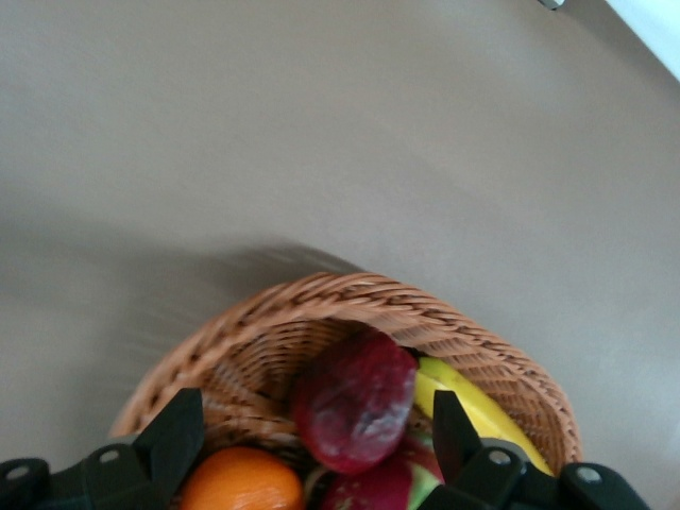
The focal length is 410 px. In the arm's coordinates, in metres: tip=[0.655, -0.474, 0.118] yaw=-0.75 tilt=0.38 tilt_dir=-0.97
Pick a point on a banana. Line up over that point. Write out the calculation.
Banana: pixel (436, 376)
Going straight down, the gripper lands at: (265, 330)
Offset right in the picture: about 0.109 m
Offset up in the picture: about -0.039 m
Picture right, in the arm's axes = (cos(yaw), sin(yaw)) = (cos(-0.75), sin(-0.75)) = (0.732, -0.682)
Picture up, in the arm's axes = (-sin(yaw), cos(yaw)) = (0.682, 0.732)
Move = offset right * picture right + offset up * picture up = 0.109 * (0.732, -0.682) + (-0.039) * (0.682, 0.732) = (0.053, -0.103) m
Target = tip + move = (0.655, -0.474) + (0.053, -0.103) = (0.708, -0.577) m
Distance to move = sqrt(0.053^2 + (-0.103)^2) = 0.116 m
Lined up already (within 0.02 m)? 0.116 >= 0.02, so no
